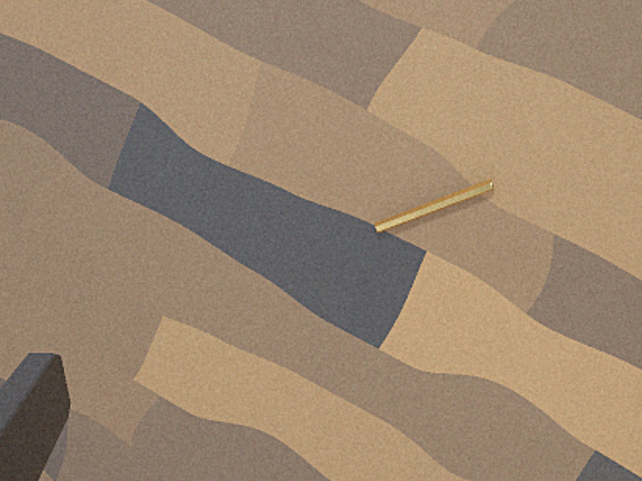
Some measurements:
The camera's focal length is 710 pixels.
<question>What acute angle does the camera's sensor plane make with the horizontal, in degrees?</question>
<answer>25</answer>
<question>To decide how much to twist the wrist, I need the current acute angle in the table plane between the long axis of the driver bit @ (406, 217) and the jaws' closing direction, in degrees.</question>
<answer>26</answer>
